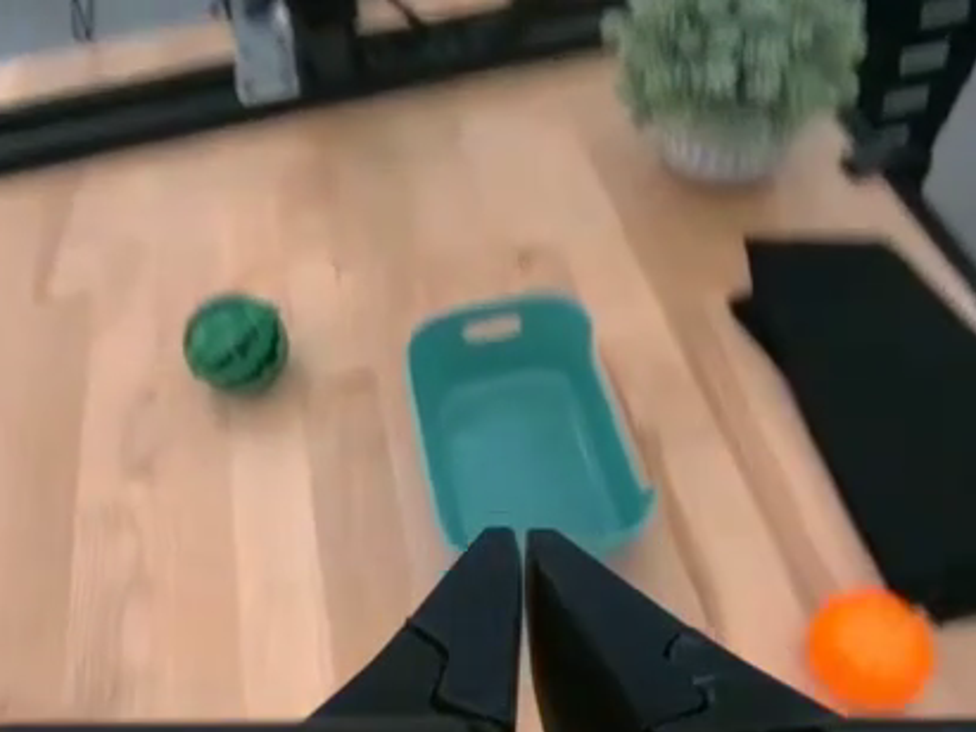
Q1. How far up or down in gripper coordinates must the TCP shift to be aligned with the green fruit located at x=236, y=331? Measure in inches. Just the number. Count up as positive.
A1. -1.5

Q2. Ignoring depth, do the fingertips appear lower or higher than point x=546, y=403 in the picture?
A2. lower

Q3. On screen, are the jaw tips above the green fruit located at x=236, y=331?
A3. no

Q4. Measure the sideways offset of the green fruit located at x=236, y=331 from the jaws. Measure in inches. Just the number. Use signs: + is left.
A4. 5.4

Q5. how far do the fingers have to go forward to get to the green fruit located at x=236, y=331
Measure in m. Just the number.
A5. 0.338

